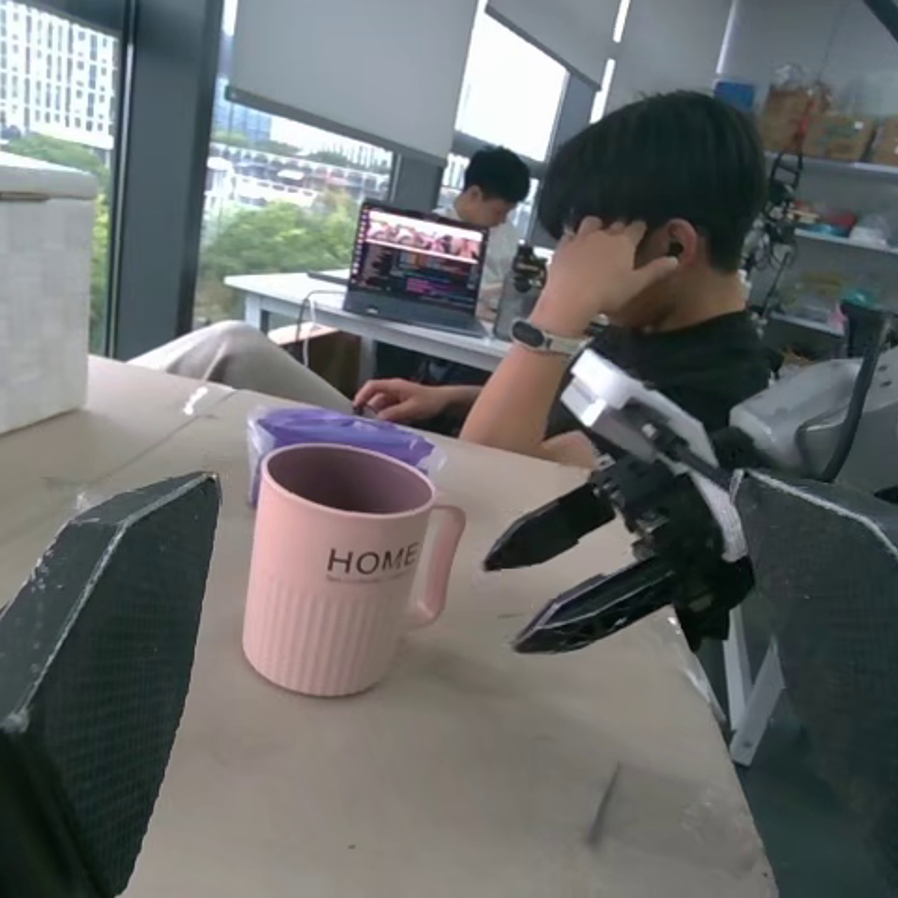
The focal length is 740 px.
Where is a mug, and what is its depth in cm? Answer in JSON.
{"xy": [350, 603], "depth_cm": 30.7}
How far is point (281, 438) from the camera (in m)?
0.51
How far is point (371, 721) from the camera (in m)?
0.32
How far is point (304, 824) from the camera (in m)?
0.26
